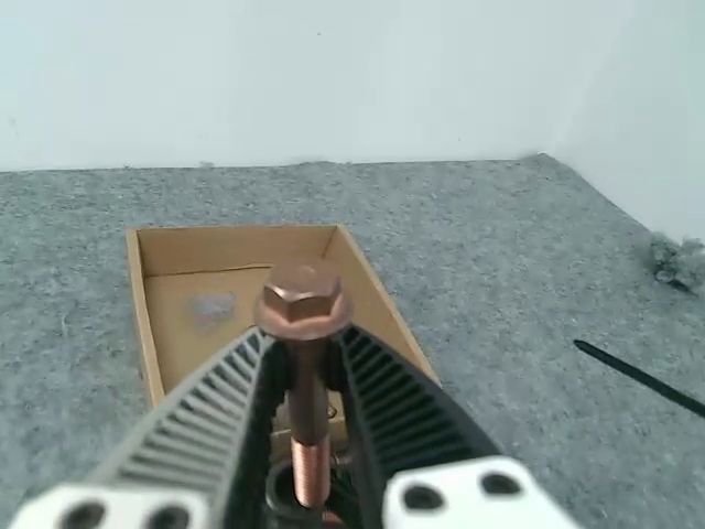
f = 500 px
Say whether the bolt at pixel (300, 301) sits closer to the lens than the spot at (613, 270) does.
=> yes
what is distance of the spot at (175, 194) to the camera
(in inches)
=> 16.4 in
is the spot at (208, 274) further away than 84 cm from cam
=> no
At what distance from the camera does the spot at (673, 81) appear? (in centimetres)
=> 56.6 cm
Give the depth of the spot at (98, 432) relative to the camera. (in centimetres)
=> 24.5 cm
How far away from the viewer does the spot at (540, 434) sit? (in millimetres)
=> 308 mm
